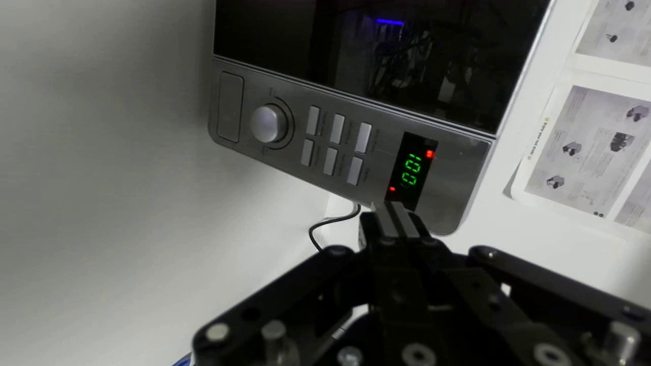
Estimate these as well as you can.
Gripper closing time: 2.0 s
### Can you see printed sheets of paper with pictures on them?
Yes, on the right

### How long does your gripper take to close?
2.0 s

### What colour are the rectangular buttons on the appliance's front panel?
Silver-grey

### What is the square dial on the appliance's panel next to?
The dial is round, not square; it's beside the buttons

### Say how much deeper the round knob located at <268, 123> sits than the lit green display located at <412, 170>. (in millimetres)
Around 40 mm

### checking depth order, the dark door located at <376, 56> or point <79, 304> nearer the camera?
The dark door located at <376, 56>

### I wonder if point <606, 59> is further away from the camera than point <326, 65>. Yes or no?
Yes

